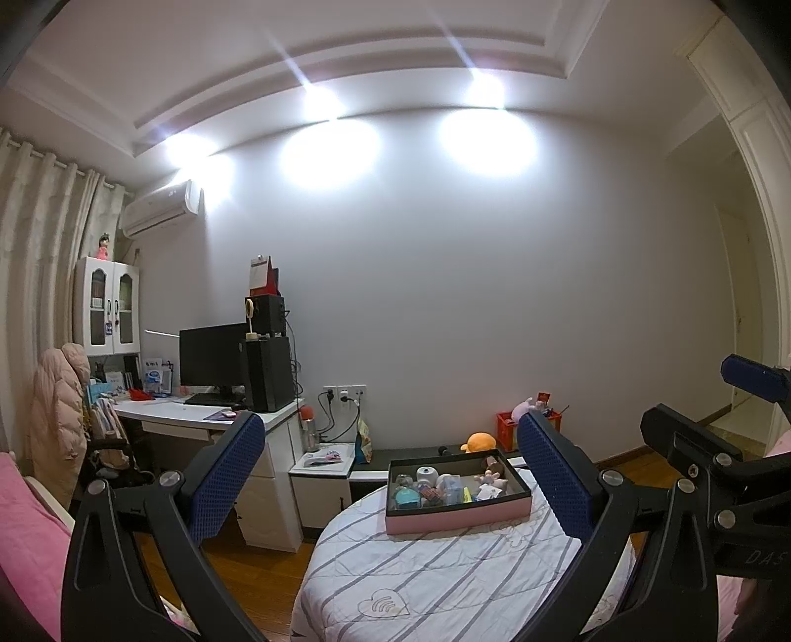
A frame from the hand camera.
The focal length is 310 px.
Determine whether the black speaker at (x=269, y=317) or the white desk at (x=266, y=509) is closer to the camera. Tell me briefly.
Should be the white desk.
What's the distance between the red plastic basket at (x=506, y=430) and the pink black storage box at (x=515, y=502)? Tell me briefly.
106.0 centimeters or so.
